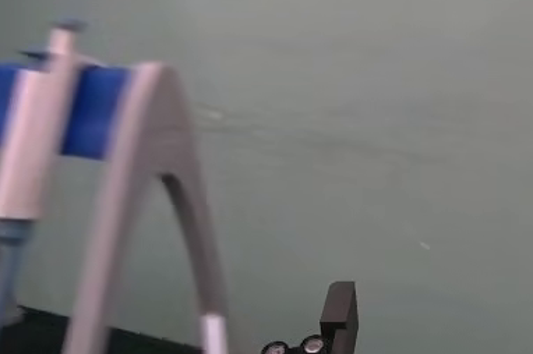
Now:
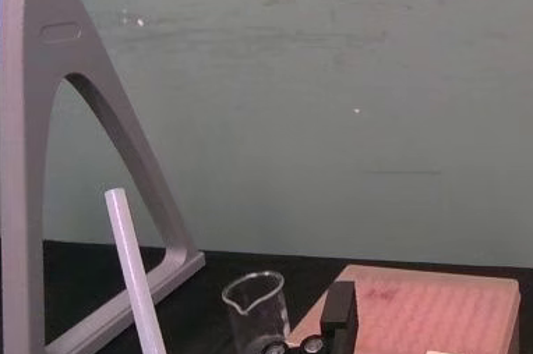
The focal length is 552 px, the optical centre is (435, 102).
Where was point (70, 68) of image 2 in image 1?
[166, 170]
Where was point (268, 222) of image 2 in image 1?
[303, 330]
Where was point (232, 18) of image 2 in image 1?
[303, 123]
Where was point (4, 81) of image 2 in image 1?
[112, 177]
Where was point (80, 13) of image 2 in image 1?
[184, 119]
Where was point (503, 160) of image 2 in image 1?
out of view
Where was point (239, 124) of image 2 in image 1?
[291, 226]
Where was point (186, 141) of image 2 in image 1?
[237, 235]
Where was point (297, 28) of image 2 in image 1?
[363, 140]
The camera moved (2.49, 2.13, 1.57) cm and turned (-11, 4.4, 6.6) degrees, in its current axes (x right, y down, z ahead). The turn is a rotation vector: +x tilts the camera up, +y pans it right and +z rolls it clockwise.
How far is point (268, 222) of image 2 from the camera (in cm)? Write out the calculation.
In image 1: (303, 330)
Lens distortion: small
Without the rotation = (303, 330) rotated by (11, -4.4, -6.6) degrees = (287, 232)
Shift in x = 287 - 268 = 19 px
Pixels from centre = 287 - 435 = -148 px
Depth = (focal length * move right - pixels from centre * move ahead) / shift = (552 * 2.49 - (-148) * 1.57) / 19 = (1374.48 - (-232.36)) / 19 = 1606.84 / 19 = 84.6 cm
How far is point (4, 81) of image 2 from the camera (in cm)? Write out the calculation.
In image 1: (112, 177)
Lens distortion: small
Without the rotation = (112, 177) rotated by (11, -4.4, -6.6) degrees = (63, 112)
Shift in x = 63 - 4 = 59 px
Pixels from centre = 63 - 435 = -372 px
Depth = (focal length * move right - pixels from centre * move ahead) / shift = (552 * 2.49 - (-372) * 1.57) / 59 = (1374.48 - (-584.04)) / 59 = 1958.52 / 59 = 33.2 cm
